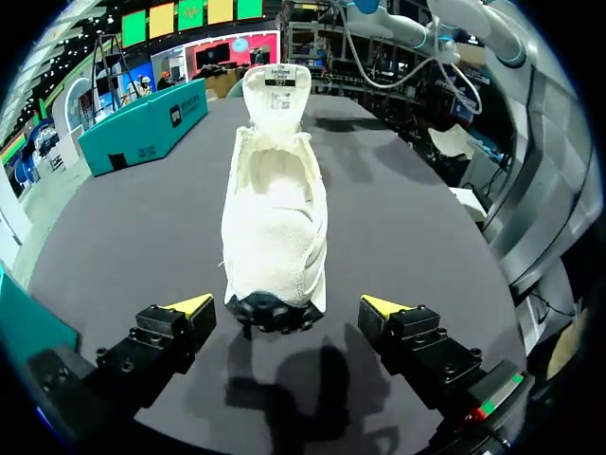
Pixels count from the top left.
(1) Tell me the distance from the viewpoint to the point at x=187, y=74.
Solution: The depth of the point at x=187, y=74 is 413.7 cm.
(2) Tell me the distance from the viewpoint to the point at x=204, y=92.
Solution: The depth of the point at x=204, y=92 is 53.7 cm.
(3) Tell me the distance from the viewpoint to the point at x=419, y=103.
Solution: The depth of the point at x=419, y=103 is 196.9 cm.
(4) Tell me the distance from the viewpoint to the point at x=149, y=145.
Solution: The depth of the point at x=149, y=145 is 33.6 cm.
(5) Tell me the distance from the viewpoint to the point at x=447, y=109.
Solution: The depth of the point at x=447, y=109 is 306.8 cm.
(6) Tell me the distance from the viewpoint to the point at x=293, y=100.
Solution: The depth of the point at x=293, y=100 is 18.0 cm.
